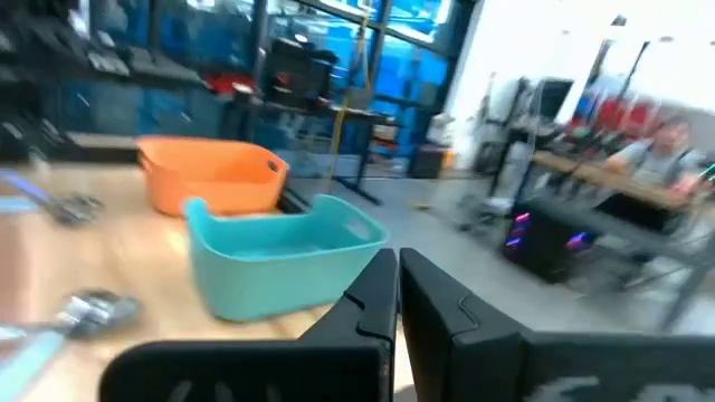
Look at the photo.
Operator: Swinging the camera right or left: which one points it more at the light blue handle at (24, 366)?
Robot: left
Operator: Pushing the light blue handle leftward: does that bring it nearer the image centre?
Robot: no
